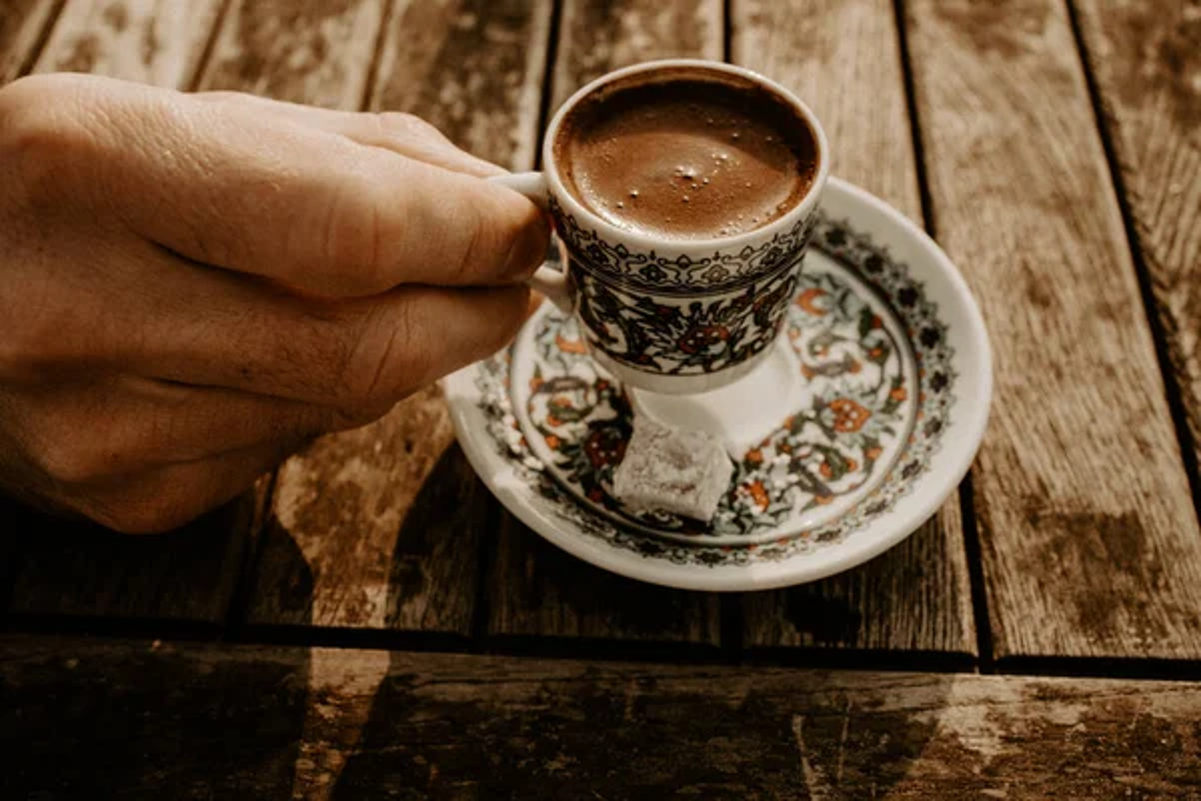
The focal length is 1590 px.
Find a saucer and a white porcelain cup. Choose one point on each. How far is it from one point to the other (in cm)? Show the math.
Saucer: at (781, 421), depth ≈ 35.1 cm
White porcelain cup: at (673, 277), depth ≈ 30.7 cm
Gap in the image plane ≈ 3.9 cm
Depth gap = 35.1 − 30.7 = 4.4 cm
Straight-line distance = √(gap in the image plane² + depth gap²) = √(3.9² + 4.4²) = 5.9 cm
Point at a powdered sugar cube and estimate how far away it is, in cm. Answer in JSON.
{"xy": [673, 471], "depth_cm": 32.8}
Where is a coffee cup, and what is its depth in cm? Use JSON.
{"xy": [685, 217], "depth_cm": 32.1}
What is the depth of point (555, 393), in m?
0.36
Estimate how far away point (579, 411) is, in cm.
35.8
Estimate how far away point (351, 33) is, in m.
0.44
